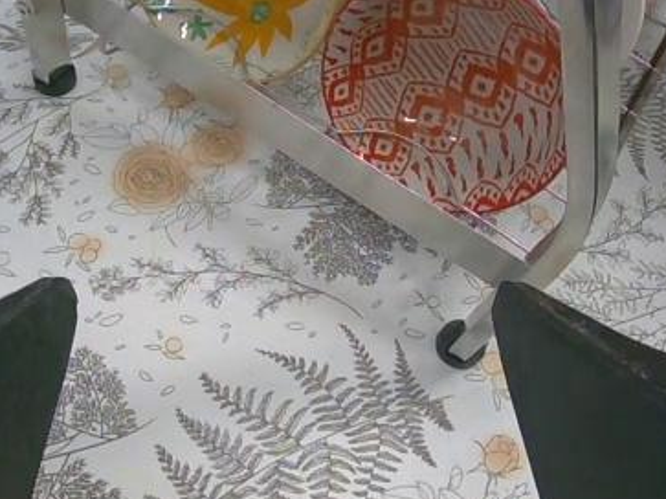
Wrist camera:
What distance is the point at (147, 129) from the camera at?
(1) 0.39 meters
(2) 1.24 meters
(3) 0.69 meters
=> (1)
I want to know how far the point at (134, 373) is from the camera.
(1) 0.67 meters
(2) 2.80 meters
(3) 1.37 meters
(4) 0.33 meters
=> (4)
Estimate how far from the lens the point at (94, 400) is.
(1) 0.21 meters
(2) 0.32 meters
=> (2)
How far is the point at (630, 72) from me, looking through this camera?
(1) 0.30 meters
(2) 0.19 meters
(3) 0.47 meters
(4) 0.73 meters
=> (3)
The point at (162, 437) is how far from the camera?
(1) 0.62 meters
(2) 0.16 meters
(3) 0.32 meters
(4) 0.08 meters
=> (3)
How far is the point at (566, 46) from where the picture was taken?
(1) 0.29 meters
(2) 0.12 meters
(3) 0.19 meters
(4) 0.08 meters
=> (3)
